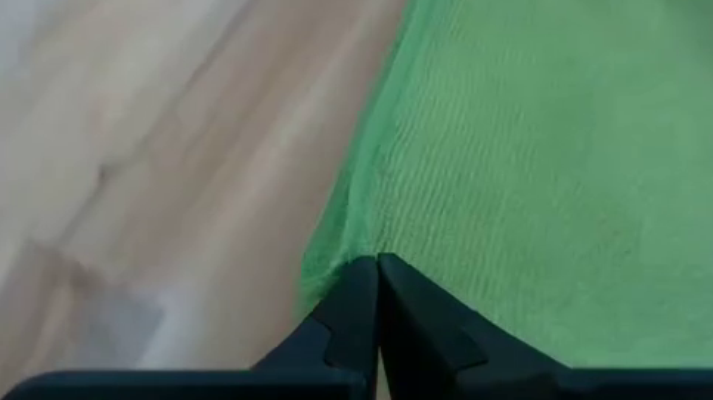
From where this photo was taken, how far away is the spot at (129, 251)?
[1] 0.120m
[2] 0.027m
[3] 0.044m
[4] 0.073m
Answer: 1
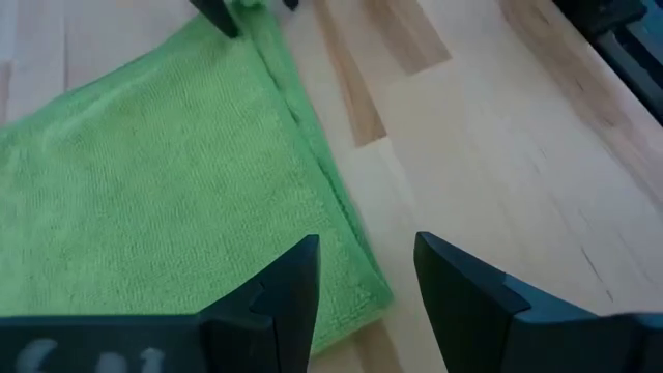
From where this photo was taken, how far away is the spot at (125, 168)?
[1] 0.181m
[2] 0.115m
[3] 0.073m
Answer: 1
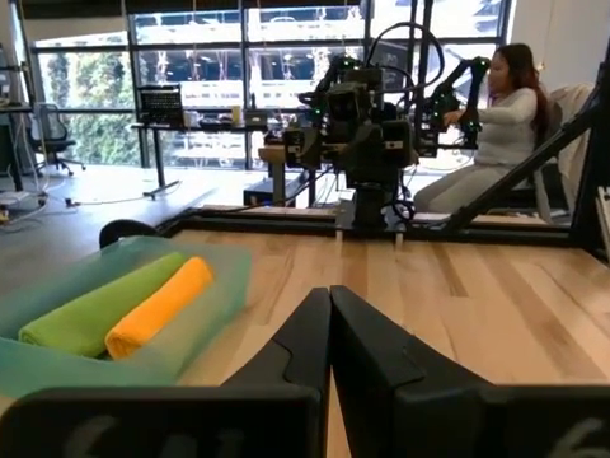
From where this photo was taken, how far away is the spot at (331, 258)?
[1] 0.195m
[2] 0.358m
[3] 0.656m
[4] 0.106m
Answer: 3
